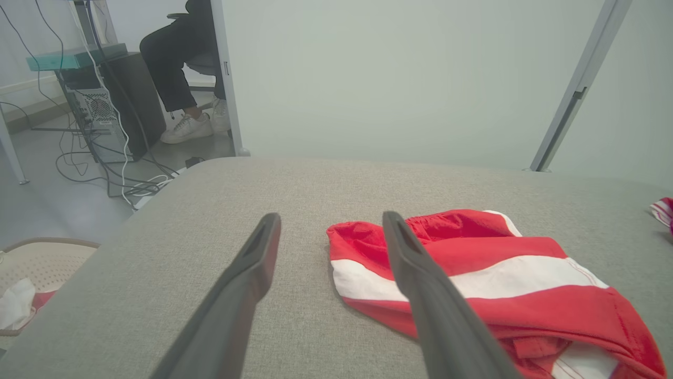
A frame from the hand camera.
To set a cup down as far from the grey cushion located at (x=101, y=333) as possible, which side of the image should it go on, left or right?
right
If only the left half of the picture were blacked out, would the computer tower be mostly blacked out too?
yes
